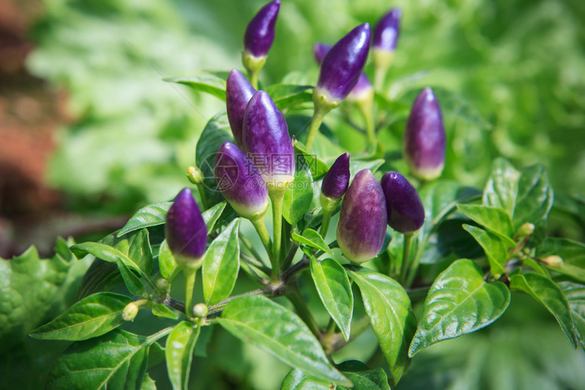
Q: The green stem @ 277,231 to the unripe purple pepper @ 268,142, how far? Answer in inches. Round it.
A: roughly 1 inch
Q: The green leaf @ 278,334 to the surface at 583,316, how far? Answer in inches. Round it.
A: roughly 4 inches
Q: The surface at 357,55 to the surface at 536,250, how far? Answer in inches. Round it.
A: roughly 3 inches
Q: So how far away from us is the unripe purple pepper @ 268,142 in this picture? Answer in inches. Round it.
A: roughly 7 inches
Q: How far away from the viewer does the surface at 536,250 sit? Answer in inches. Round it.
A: roughly 8 inches
